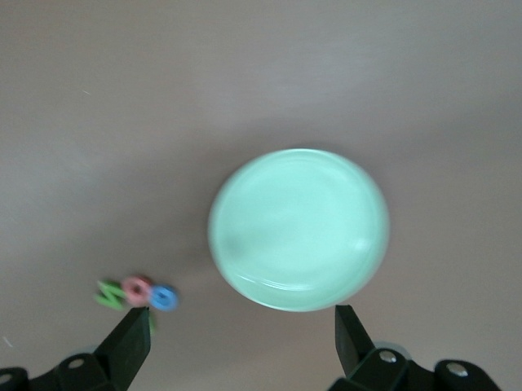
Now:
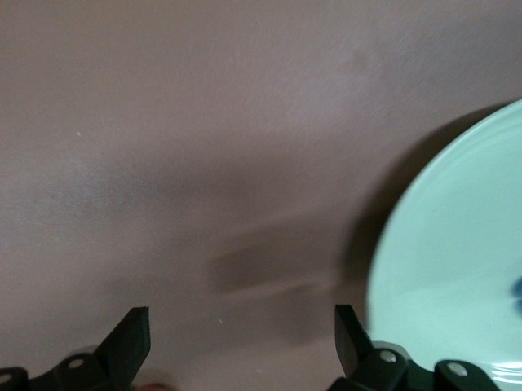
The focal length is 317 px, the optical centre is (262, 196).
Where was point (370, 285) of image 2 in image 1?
[217, 231]
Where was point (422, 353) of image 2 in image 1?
[249, 264]
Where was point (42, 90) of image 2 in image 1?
[68, 143]
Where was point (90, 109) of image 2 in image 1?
[92, 153]
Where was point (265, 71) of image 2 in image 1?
[172, 137]
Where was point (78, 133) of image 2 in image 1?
[86, 164]
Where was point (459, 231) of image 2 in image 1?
[261, 208]
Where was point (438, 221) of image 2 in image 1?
[251, 204]
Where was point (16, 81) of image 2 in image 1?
[56, 139]
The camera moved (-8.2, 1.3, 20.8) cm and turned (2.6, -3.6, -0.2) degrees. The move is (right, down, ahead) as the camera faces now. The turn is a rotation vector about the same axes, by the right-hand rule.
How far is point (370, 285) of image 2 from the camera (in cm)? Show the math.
In image 1: (217, 231)
Lens distortion: small
Corrected for the turn = (217, 231) rotated by (-2.6, 3.6, 0.2) degrees = (237, 245)
Parallax in x = 237 - 370 = -133 px
Pixels from centre = 237 - 262 = -25 px
Depth = (focal length * move right - pixels from centre * move ahead) / parallax = (317 * (-8.2) - (-25) * 20.8) / (-133) = (-2599.4 - (-520)) / (-133) = -2079.4 / (-133) = 15.6 cm
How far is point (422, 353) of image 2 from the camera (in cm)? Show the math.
In image 1: (249, 264)
Lens distortion: small
Corrected for the turn = (249, 264) rotated by (-2.6, 3.6, 0.2) degrees = (269, 279)
Parallax in x = 269 - 422 = -153 px
Pixels from centre = 269 - 262 = 7 px
Depth = (focal length * move right - pixels from centre * move ahead) / parallax = (317 * (-8.2) - 7 * 20.8) / (-153) = (-2599.4 - 145.6) / (-153) = -2745 / (-153) = 17.9 cm
